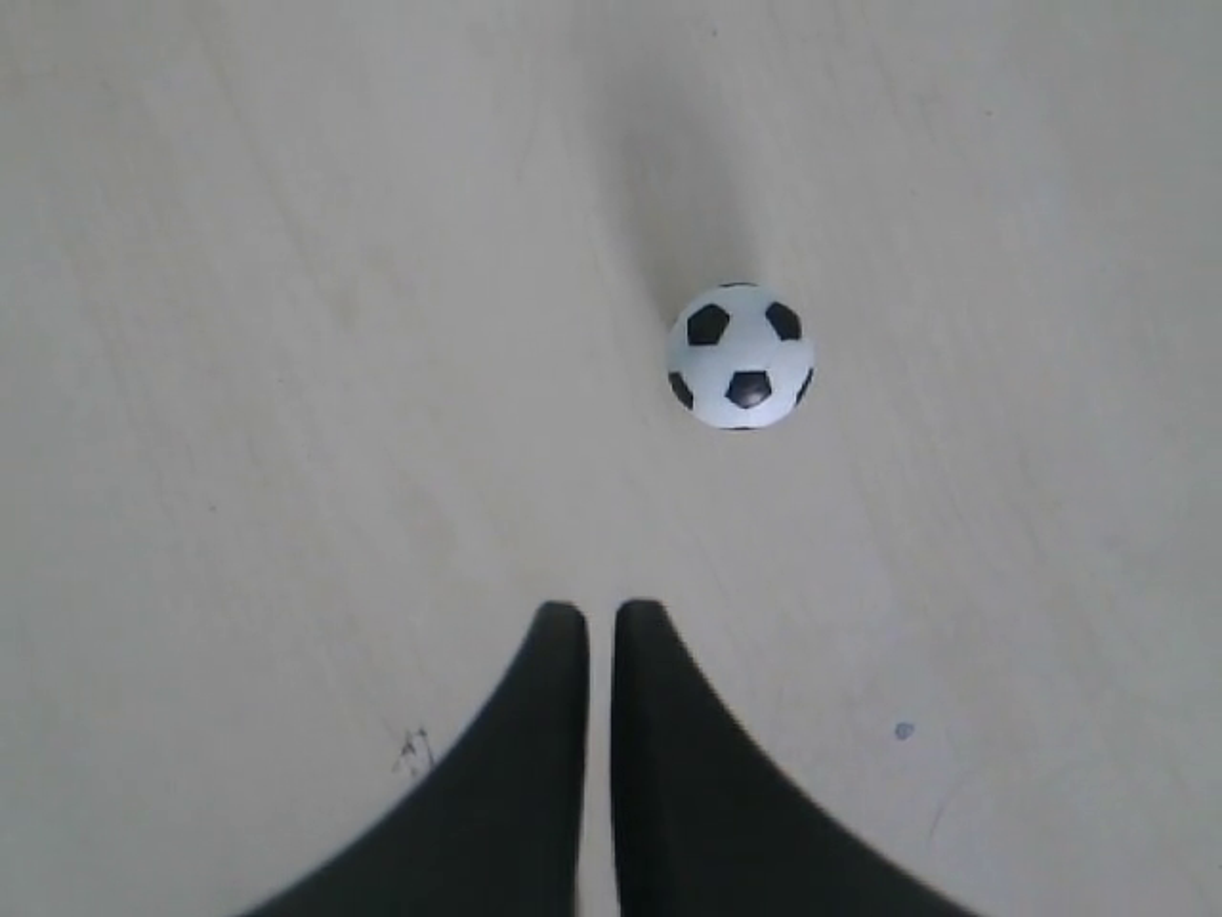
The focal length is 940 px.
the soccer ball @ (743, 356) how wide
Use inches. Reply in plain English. From the image, the width of the soccer ball @ (743, 356) is estimated at 1.3 in.
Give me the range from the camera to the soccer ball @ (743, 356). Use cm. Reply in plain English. The camera is separated from the soccer ball @ (743, 356) by 21.0 cm.
